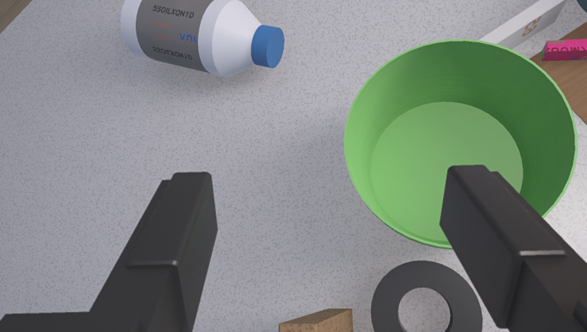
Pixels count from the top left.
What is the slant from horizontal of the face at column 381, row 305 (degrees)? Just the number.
0
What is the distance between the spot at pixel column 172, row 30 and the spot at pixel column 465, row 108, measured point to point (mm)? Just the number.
218
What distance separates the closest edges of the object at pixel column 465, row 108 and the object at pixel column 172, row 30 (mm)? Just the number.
88
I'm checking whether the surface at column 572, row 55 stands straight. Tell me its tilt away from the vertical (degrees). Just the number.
0
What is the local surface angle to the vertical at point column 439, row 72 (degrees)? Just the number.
7
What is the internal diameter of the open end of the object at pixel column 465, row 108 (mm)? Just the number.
113
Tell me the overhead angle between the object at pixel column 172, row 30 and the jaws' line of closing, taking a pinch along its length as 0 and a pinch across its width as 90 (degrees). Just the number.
22
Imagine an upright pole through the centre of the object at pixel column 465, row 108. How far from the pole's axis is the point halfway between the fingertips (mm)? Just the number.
71
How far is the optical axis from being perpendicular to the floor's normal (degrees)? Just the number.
69
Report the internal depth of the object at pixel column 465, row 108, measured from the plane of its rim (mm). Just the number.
66
